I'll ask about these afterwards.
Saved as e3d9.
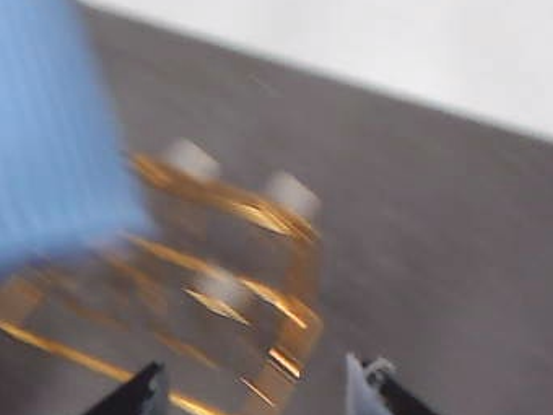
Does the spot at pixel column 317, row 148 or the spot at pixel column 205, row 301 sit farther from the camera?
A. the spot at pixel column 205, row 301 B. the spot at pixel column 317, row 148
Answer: B
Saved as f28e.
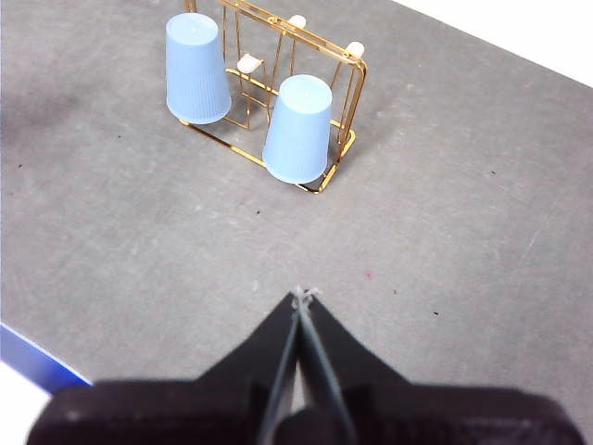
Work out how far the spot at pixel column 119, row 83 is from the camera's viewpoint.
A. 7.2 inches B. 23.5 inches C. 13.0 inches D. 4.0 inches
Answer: B
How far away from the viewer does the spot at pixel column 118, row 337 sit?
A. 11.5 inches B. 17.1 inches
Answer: B
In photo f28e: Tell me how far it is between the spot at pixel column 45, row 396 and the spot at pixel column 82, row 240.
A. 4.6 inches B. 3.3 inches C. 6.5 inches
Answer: C
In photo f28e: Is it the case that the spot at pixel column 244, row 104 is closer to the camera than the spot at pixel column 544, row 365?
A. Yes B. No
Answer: B
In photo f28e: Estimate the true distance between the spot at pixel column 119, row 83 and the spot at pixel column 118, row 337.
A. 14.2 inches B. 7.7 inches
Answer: A
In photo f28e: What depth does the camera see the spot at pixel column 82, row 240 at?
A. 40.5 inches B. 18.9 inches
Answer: B
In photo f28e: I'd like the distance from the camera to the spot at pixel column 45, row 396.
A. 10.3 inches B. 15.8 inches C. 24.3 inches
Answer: B
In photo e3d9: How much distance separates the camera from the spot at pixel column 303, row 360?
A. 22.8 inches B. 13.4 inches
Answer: A
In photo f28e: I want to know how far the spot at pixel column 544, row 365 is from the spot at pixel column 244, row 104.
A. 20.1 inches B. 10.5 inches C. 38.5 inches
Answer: A
